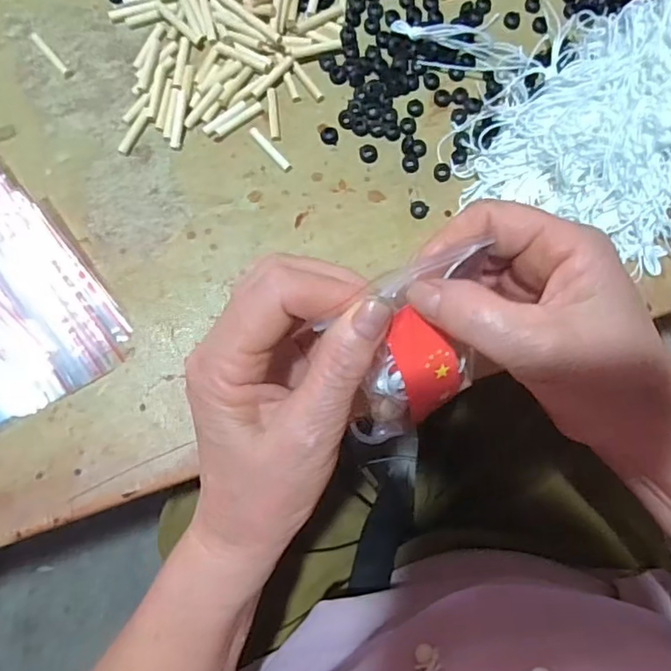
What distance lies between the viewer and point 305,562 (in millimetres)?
421

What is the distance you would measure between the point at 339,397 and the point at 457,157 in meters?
0.19

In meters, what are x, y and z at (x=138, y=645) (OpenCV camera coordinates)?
(-0.087, 0.138, 0.253)

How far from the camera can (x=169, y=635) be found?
242mm

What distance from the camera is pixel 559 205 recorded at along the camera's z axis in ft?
1.01

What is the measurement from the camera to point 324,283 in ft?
0.69

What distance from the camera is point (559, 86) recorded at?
0.31 meters

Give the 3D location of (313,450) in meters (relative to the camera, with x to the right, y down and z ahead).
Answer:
(-0.008, 0.043, 0.211)

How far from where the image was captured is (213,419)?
21.5 cm

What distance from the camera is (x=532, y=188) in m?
0.32

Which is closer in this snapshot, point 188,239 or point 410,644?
point 410,644

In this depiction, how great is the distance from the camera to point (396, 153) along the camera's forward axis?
33.1cm

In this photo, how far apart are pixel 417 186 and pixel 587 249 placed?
0.470ft

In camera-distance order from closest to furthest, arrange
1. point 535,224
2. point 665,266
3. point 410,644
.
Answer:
point 535,224
point 410,644
point 665,266

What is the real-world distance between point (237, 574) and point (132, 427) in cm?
11.1

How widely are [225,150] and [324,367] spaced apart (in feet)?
0.58

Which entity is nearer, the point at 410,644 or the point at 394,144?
the point at 410,644

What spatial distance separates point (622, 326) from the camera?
20.0 centimetres

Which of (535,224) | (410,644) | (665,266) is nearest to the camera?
(535,224)

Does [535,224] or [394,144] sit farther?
[394,144]

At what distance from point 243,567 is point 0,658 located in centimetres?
107.4

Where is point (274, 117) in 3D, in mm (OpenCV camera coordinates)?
(-34, -126, 333)

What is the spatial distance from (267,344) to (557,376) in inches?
4.25
